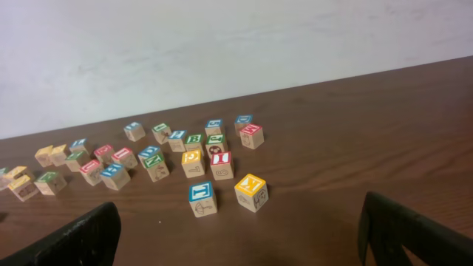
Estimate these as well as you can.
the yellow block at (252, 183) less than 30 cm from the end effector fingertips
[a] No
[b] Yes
b
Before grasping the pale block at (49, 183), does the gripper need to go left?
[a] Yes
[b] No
a
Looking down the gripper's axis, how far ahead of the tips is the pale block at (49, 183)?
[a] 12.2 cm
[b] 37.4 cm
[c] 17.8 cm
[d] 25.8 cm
d
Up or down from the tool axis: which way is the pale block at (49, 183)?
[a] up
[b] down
b
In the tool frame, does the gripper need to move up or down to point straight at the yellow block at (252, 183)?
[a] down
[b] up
a
